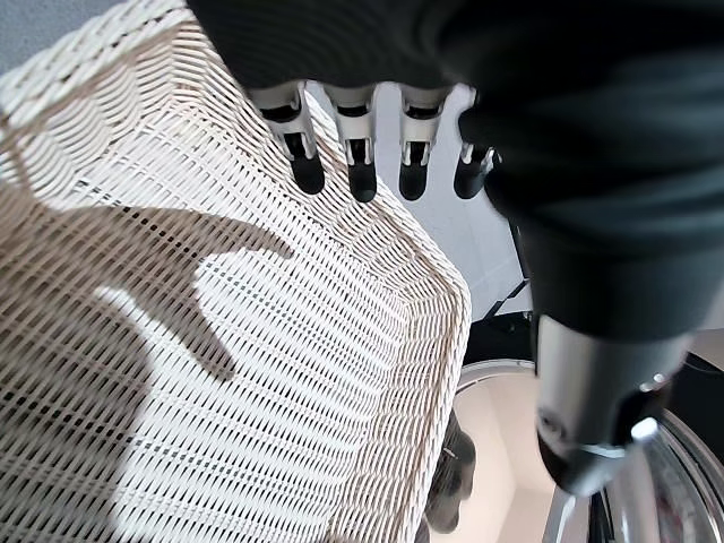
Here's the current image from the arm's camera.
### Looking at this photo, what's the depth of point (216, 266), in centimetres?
24.2 cm or so.

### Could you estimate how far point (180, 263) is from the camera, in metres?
Roughly 0.227 m.

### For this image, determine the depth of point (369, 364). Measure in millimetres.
That's 324 mm.

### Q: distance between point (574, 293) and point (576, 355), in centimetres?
Estimated: 1.5 cm.

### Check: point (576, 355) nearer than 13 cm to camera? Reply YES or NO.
YES.

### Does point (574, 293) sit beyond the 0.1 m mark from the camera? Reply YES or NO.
NO.

